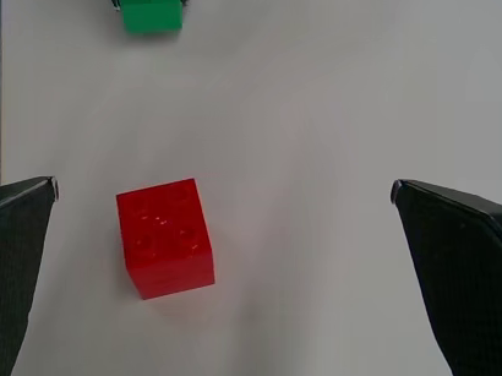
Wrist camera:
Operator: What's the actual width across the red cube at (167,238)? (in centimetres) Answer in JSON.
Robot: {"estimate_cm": 3.1}
